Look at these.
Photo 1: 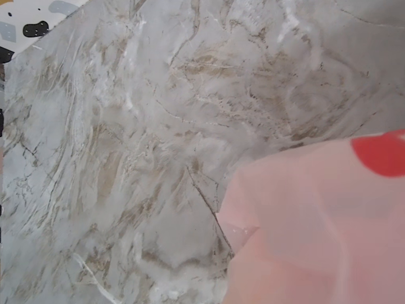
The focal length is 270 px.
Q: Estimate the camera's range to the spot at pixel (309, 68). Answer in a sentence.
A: The camera sees the spot at pixel (309, 68) at a depth of 0.242 metres.
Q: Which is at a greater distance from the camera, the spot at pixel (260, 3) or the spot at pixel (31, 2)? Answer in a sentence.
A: From the camera's viewpoint, the farther of the spot at pixel (260, 3) and the spot at pixel (31, 2) is the spot at pixel (31, 2).
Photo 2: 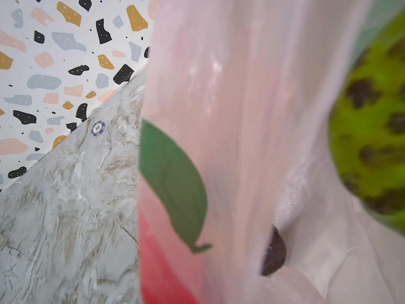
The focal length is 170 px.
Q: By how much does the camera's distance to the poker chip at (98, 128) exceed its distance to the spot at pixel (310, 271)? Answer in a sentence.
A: The poker chip at (98, 128) sits deeper in the scene than the spot at pixel (310, 271), by 0.226 metres.
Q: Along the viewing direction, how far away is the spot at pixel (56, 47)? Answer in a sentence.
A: The picture puts the spot at pixel (56, 47) at a depth of 0.369 metres.
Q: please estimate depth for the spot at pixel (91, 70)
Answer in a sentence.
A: From the viewpoint of this photo, the spot at pixel (91, 70) is 0.430 metres away.
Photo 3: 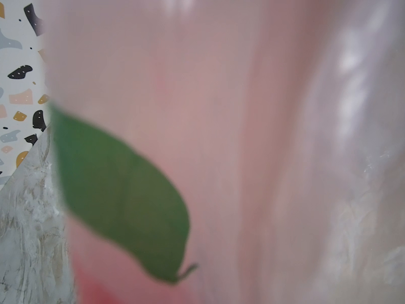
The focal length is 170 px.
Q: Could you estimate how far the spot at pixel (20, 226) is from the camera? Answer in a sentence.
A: The depth of the spot at pixel (20, 226) is 0.341 metres.
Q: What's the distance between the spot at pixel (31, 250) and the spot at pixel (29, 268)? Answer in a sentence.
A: distance from the spot at pixel (31, 250) to the spot at pixel (29, 268) is roughly 0.030 metres
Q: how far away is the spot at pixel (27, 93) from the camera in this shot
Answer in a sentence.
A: The distance between the lens and the spot at pixel (27, 93) is 0.364 metres.
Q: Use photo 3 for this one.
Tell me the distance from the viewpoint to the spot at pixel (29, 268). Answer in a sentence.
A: Along the camera's viewing axis, the spot at pixel (29, 268) is 0.306 metres out.
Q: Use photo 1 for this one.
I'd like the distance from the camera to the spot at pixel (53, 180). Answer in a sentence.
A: The distance between the lens and the spot at pixel (53, 180) is 0.376 metres.
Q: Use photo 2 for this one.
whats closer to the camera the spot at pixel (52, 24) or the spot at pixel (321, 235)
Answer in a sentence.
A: Of the spot at pixel (52, 24) and the spot at pixel (321, 235), the camera is closer to the spot at pixel (321, 235).
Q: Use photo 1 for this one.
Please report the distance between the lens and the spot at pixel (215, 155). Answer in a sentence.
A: Measured from the camera, the spot at pixel (215, 155) is 0.266 metres away.
